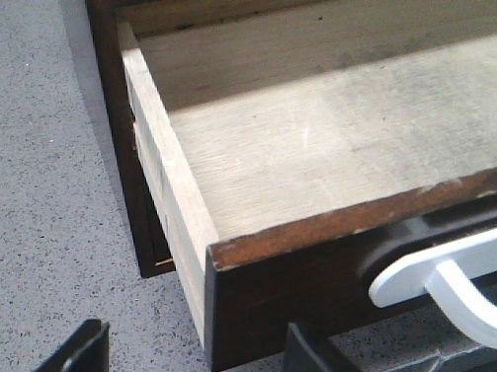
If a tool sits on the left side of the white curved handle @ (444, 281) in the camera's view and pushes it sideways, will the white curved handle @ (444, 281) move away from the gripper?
yes
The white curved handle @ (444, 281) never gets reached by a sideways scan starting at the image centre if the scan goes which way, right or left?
left
